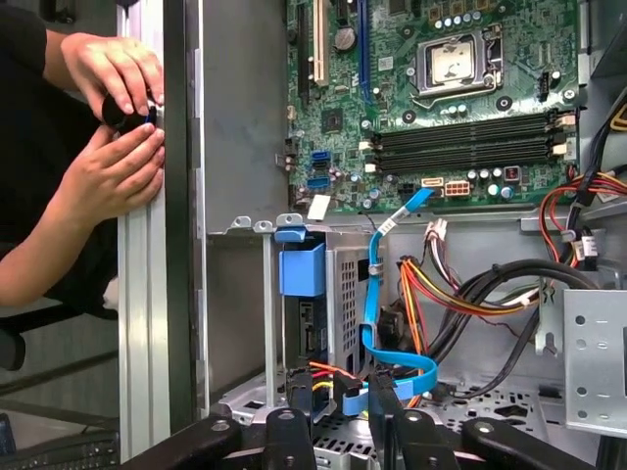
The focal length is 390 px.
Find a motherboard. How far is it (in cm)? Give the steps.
Pixel: (449, 97)
Edges: (288, 106), (576, 106)
Apparent size = 576 - 288 = 288 px
Physical size ~ 24.5 cm
Depth = focal length * physical size / apparent size = 390 * 24.5 / 288 = 33.2 cm
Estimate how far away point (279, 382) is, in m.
0.24
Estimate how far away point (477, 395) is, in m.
0.29
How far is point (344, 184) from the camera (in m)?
0.36
